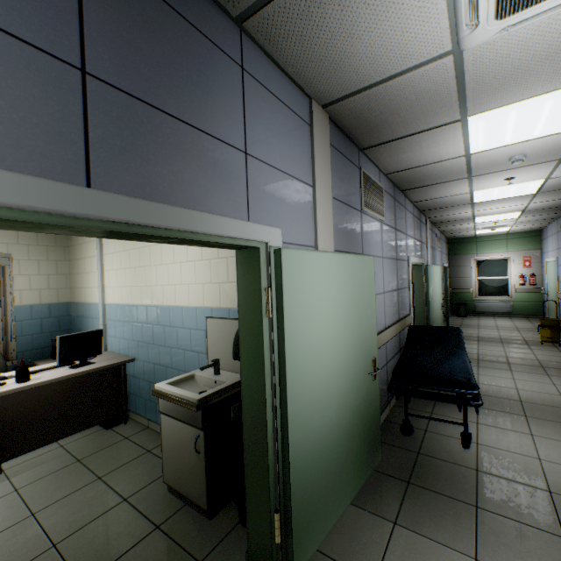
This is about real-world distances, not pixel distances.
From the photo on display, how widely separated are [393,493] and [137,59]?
3.35 metres

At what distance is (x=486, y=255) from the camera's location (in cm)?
1141

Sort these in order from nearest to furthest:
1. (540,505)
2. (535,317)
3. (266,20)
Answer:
(266,20) < (540,505) < (535,317)

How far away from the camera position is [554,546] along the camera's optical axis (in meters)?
1.88

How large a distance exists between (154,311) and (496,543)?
374cm

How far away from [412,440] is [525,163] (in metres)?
3.89

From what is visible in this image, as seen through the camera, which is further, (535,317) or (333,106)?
(535,317)

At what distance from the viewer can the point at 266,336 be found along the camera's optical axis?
5.62 ft

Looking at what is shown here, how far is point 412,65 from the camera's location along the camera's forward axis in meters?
1.92

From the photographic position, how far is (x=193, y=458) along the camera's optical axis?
224cm

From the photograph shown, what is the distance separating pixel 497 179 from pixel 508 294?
29.7 feet

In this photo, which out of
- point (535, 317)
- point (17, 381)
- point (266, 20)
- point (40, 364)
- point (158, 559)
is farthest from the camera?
point (535, 317)

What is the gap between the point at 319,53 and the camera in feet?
5.84

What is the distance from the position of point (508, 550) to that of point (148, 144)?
3.20 metres

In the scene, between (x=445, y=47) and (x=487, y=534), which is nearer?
(x=445, y=47)

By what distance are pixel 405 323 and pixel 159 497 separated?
4016mm

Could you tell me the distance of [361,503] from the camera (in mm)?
2301

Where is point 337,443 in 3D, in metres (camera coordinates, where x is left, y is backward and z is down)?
(-0.43, -2.14, 1.25)

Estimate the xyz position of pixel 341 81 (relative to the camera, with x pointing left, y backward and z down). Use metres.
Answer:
(-0.44, -2.04, -1.45)

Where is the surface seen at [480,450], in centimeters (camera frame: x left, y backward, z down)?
(-209, -293, 177)

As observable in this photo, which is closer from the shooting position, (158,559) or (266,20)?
(266,20)

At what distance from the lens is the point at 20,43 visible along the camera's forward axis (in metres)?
0.82

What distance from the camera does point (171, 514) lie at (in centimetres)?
226
